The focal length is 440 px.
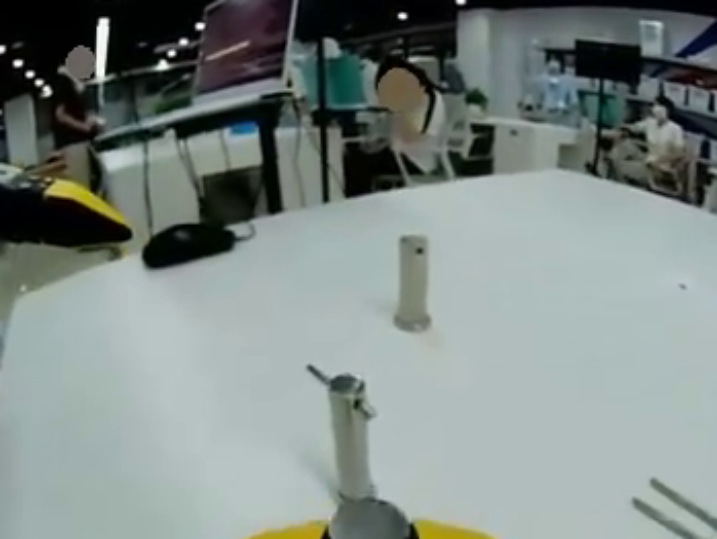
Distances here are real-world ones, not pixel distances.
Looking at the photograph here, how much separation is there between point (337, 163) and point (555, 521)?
87.36 inches

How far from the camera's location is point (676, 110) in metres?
3.835

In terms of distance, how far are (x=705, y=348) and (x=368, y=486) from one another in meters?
0.293

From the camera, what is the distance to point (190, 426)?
21.5 centimetres

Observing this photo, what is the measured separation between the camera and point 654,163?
3358 mm

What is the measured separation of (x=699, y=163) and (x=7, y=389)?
5432 mm

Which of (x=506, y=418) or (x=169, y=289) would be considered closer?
(x=506, y=418)

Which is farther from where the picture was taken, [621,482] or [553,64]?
[553,64]

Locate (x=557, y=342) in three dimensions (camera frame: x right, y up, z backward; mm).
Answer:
(141, -48, -283)

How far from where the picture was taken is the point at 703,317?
1.016 ft

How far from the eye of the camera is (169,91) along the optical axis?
4910 millimetres

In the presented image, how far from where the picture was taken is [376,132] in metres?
2.404

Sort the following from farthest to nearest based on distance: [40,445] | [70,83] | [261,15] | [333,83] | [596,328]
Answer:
[70,83] → [333,83] → [261,15] → [596,328] → [40,445]

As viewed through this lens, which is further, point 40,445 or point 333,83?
point 333,83

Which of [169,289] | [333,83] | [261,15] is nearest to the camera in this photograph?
[169,289]

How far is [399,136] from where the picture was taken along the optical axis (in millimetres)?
2314

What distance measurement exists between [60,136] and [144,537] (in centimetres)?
349.2

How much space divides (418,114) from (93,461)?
2312 millimetres

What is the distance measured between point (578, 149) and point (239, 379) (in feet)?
13.499

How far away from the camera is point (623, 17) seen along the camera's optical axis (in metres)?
4.107

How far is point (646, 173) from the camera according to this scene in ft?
11.411

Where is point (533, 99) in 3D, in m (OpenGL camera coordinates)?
(2.150, 2.186, -4.879)

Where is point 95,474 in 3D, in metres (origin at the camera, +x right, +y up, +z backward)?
(-0.137, -0.100, -0.176)
